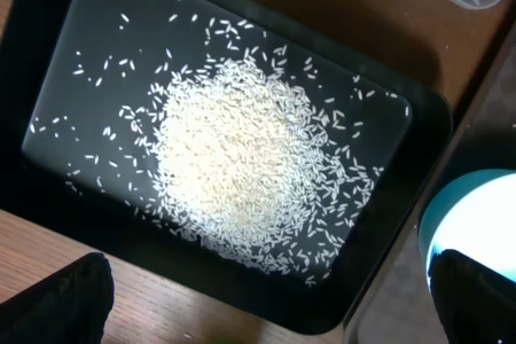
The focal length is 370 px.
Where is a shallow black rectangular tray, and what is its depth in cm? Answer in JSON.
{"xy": [20, 188], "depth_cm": 26.0}
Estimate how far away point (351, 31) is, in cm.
25.5
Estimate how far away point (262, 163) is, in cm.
26.8
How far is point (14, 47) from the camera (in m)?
0.226
